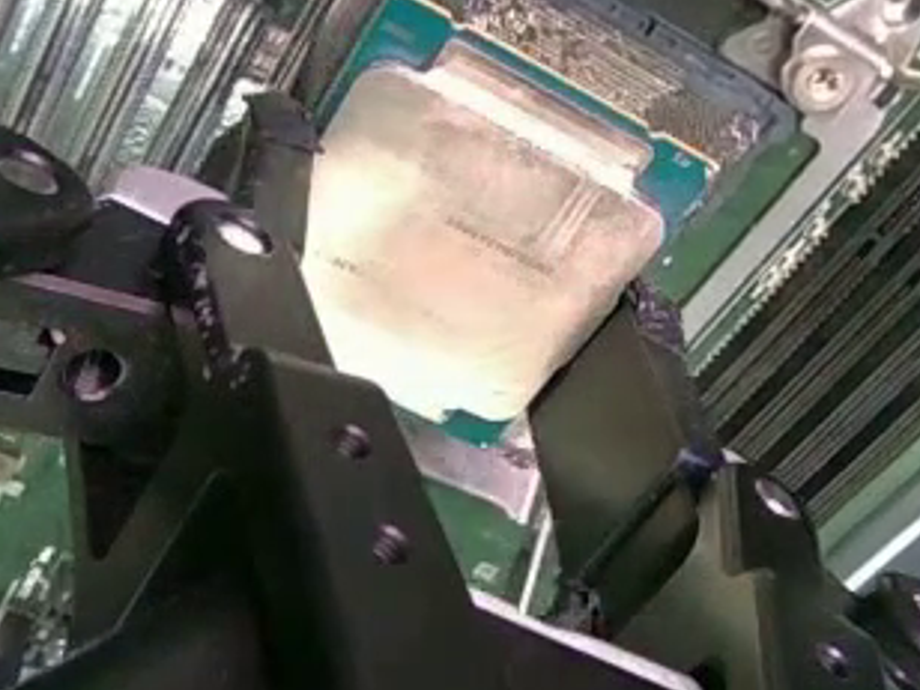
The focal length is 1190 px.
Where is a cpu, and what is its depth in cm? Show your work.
Pixel: (485, 225)
Edge pixels: (320, 149), (608, 313)
Apparent size = √((608 - 320)² + (313 - 149)²) = 331 px
Actual size ≈ 4.2 cm
Distance = focal length · actual size / apparent size = 1190 · 4.2 / 331 = 15.1 cm
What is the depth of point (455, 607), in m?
0.076
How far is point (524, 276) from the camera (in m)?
0.146
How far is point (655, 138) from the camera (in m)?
0.141
